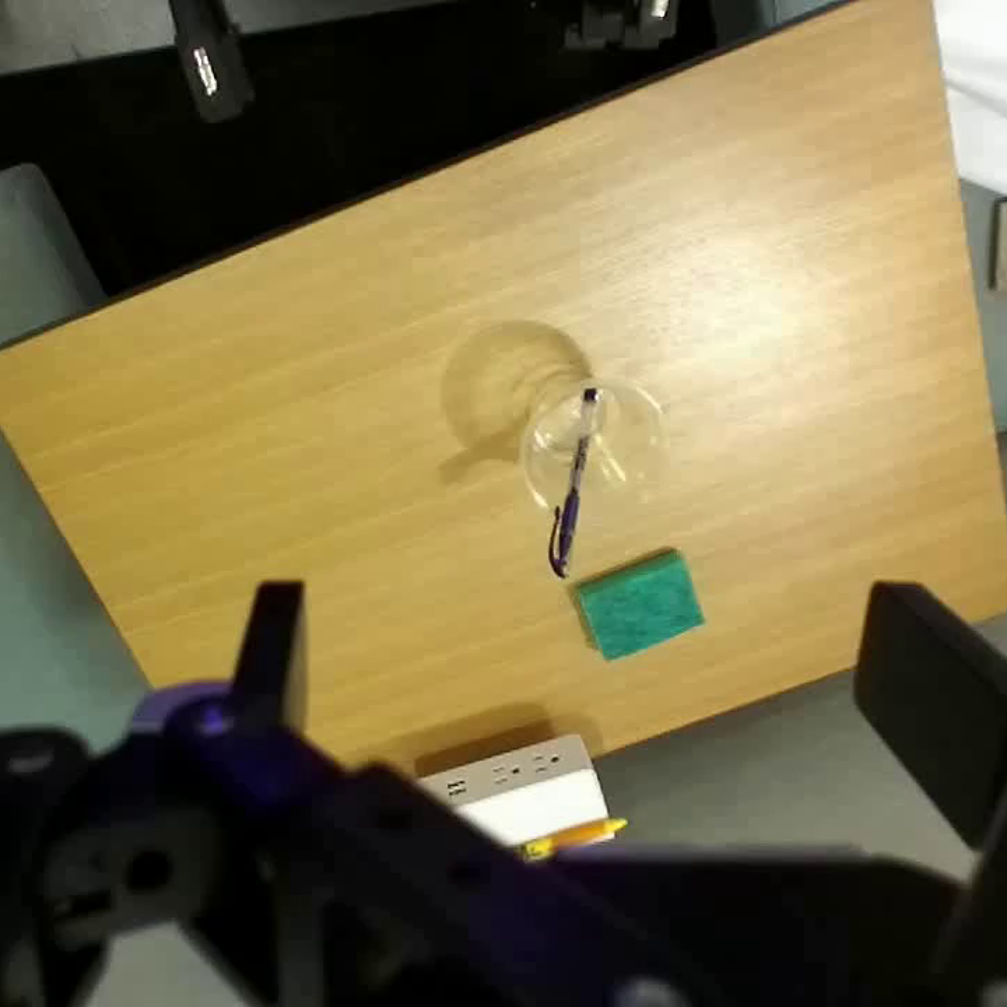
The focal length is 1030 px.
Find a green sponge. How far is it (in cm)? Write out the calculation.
Pixel: (637, 603)
Edge pixels: (589, 626), (691, 584)
Size in the image = sqrt((691 - 589)**2 + (626 - 584)**2) = 110 px
True size ~ 8.2 cm
Depth = focal length * true size / size in the image = 1030 * 8.2 / 110 = 76.8 cm
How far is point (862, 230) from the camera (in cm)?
67.3
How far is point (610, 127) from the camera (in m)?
0.631
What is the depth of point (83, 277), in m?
1.000
